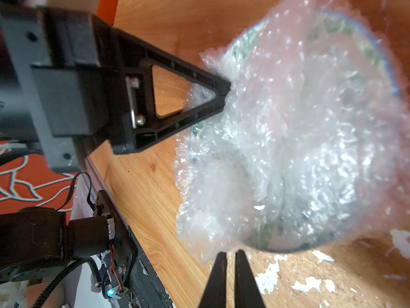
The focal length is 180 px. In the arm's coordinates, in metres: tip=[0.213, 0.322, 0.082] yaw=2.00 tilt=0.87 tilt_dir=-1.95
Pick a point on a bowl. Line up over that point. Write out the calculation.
Bowl: at (339, 26)
Spot straight below the gripper: (285, 235)
Gap right in the image ≈ 0.054 m
Gap up in the image ≈ 0.099 m
Image right, in the arm's axes = (cos(yaw), sin(yaw)) = (cos(2.00), sin(2.00)) = (-0.416, 0.909)
Image up, in the arm's axes = (-sin(yaw), cos(yaw)) = (-0.909, -0.416)
Move = gap right * image right + gap up * image up = 0.054 * (-0.416, 0.909) + 0.099 * (-0.909, -0.416) = (-0.112, 0.008) m
New position = tip + move = (0.213, 0.322) + (-0.112, 0.008) = (0.101, 0.330) m
Length of the move = sqrt((-0.112)^2 + 0.008^2) = 0.112 m
Already lined up (within 0.02 m)? 0.112 >= 0.02, so no
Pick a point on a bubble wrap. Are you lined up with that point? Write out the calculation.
Bubble wrap: at (300, 141)
Spot straight below the gripper: (285, 235)
Gap right in the image ≈ 0.037 m
Gap up in the image ≈ 0.057 m
Image right, in the arm's axes = (cos(yaw), sin(yaw)) = (cos(2.00), sin(2.00)) = (-0.416, 0.909)
Image up, in the arm's axes = (-sin(yaw), cos(yaw)) = (-0.909, -0.416)
Move = gap right * image right + gap up * image up = 0.037 * (-0.416, 0.909) + 0.057 * (-0.909, -0.416) = (-0.067, 0.010) m
New position = tip + move = (0.213, 0.322) + (-0.067, 0.010) = (0.146, 0.332) m
Length of the move = sqrt((-0.067)^2 + 0.010^2) = 0.068 m
Lined up (within 0.02 m)? 0.068 >= 0.02, so no
